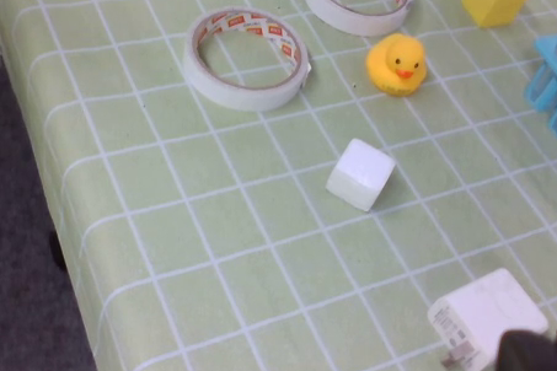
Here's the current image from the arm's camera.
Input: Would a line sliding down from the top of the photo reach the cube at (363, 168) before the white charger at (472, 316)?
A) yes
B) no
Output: A
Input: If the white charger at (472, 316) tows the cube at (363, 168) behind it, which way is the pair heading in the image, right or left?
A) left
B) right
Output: B
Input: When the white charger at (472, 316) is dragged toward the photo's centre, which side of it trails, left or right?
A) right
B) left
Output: A
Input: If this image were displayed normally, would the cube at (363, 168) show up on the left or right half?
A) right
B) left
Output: A
